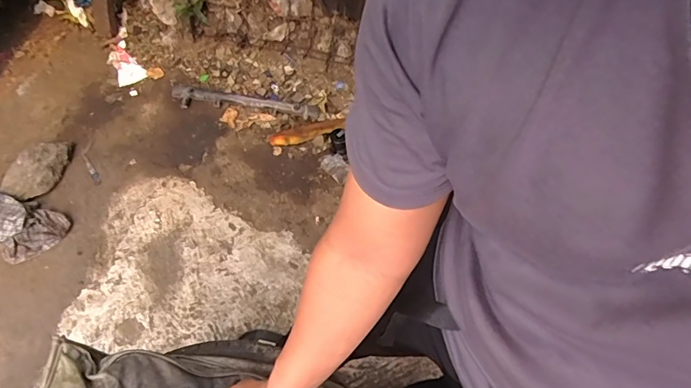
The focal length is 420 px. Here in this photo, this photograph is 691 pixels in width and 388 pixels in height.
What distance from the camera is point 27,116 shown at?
4.516ft

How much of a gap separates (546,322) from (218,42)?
5.229 feet

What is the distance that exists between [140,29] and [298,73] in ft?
2.423

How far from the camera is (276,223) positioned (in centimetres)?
137.1

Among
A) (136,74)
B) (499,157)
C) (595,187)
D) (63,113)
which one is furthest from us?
(136,74)

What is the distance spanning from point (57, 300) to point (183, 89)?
82.6 cm

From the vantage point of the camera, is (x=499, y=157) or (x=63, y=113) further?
(x=63, y=113)

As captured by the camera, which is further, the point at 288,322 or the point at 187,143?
the point at 187,143

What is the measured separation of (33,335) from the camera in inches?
42.04

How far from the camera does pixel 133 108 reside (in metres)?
1.488

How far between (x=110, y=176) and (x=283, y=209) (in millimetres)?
603

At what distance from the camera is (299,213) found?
1.397m

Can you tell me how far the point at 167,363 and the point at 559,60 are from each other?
632 mm

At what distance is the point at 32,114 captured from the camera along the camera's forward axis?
1.385 metres

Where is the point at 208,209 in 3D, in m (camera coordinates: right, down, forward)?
(-0.457, 0.051, 1.349)

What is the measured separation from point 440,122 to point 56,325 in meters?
1.280

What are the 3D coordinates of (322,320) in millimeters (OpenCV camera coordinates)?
(-25, 126, 422)

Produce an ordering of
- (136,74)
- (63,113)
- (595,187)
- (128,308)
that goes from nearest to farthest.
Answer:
1. (595,187)
2. (128,308)
3. (63,113)
4. (136,74)

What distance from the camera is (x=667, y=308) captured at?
0.732 ft

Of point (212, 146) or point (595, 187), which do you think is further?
point (212, 146)

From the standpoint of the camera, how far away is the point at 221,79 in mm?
1579

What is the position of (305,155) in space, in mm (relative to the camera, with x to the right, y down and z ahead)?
(-149, -138, 1510)

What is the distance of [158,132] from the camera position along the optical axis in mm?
1426
